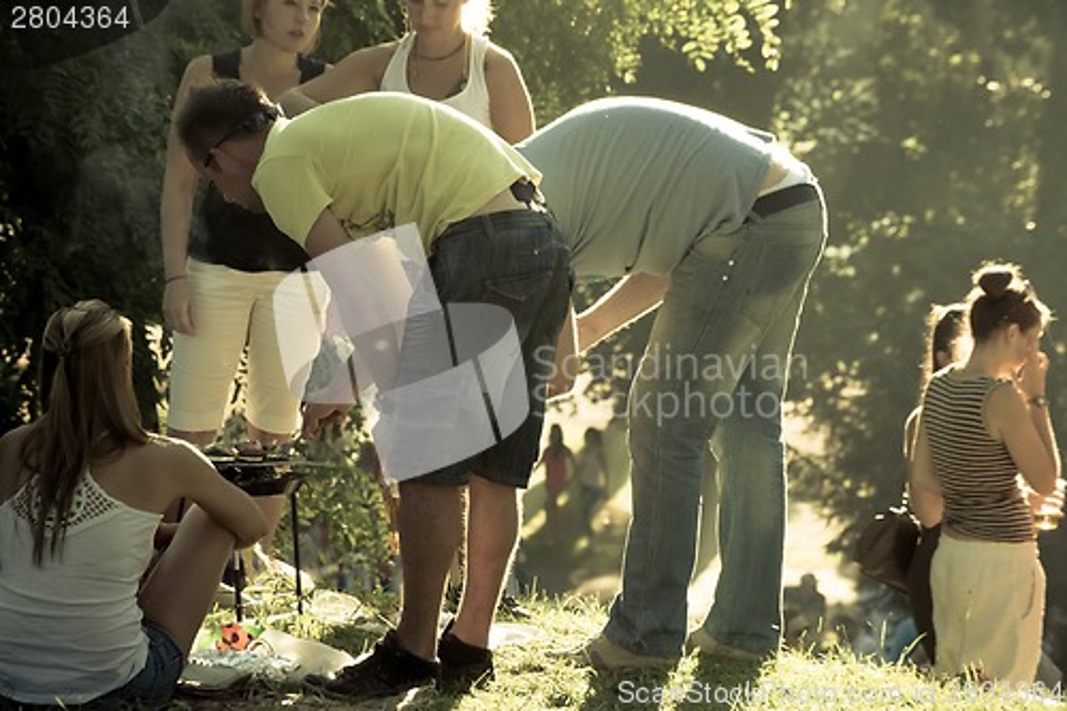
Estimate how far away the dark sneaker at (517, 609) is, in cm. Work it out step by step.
Edge pixels: (499, 603), (531, 615)
Actual size across the view ≈ 10.8 cm
Apparent size = √((531 − 499)² + (615 − 603)²) = 34 px
Focal length ≈ 3800 px
Depth = focal length × actual size ÷ apparent size = 3800 × 10.8 ÷ 34 = 1207.1 cm
